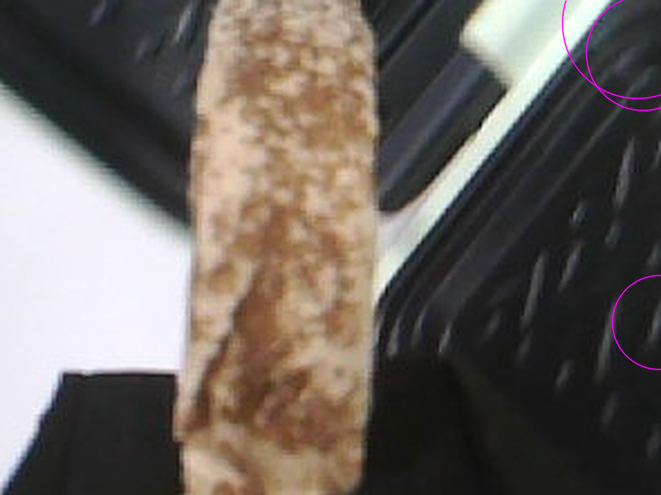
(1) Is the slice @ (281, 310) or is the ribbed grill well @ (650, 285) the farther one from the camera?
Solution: The ribbed grill well
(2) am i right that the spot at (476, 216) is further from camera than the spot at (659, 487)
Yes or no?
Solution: Yes
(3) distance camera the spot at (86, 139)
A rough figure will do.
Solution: ~264 millimeters
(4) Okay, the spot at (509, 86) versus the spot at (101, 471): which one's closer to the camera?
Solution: The spot at (101, 471)
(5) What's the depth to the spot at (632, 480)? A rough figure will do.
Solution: ~226 millimeters
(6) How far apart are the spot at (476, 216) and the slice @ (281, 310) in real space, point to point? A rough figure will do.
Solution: ~196 millimeters
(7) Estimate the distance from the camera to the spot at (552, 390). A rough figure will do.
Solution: ~248 millimeters
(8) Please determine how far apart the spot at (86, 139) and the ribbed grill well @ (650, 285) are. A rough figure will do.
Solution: ~134 millimeters
